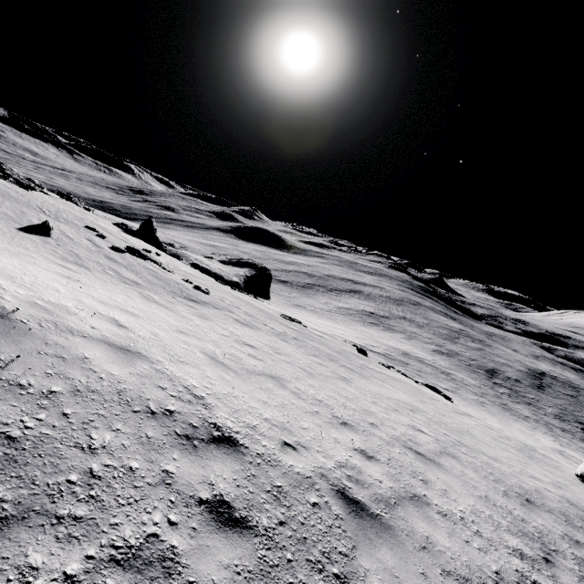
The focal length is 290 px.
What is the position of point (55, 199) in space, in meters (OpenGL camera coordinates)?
(-15.97, 6.24, -19.69)

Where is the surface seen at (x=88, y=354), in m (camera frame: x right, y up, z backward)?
(-2.84, -0.87, -4.07)

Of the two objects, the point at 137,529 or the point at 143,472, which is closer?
the point at 137,529

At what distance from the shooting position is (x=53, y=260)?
8.30m

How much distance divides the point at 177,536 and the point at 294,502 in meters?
1.72

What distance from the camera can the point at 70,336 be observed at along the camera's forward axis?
4.24 meters

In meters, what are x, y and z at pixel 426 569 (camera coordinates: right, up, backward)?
(1.94, -4.00, -4.20)

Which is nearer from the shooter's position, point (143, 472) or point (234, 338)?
point (143, 472)

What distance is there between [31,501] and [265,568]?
219cm

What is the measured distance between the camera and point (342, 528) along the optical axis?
4004mm

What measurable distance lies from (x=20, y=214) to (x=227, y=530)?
13042 millimetres

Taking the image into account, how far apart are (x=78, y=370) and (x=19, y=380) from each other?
2.00ft

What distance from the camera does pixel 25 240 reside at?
856 centimetres

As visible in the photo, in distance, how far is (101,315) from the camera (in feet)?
18.4

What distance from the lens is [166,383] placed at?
181 inches

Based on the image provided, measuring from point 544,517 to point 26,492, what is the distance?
11.1 meters

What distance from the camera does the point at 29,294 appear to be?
4.69 metres

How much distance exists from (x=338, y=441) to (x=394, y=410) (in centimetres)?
511

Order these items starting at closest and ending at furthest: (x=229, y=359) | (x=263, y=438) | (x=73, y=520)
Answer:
(x=73, y=520)
(x=263, y=438)
(x=229, y=359)

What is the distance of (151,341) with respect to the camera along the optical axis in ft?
19.1

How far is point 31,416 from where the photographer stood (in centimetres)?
288

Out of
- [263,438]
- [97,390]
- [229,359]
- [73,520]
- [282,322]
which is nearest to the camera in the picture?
[73,520]

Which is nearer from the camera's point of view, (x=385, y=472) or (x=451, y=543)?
(x=451, y=543)
